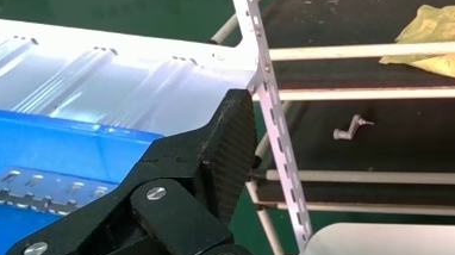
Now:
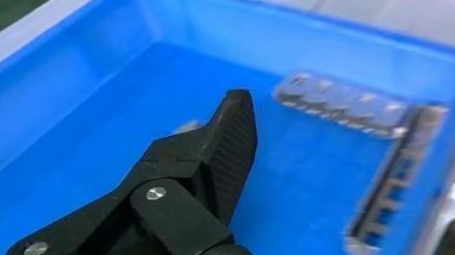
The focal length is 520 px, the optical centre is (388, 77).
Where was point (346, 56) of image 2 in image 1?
[51, 149]
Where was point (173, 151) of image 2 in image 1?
on the gripper
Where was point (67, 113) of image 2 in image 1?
out of view
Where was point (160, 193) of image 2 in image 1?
on the gripper
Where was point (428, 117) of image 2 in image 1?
hidden
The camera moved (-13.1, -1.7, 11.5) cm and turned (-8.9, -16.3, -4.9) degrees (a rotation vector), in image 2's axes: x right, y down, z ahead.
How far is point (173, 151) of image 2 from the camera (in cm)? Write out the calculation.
Match in image 1: it moves with the camera, so can't triangulate
Estimated depth ≈ 12.3 cm
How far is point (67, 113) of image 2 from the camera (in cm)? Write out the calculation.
Match in image 1: out of view, so can't triangulate
Estimated depth ≈ 46.9 cm
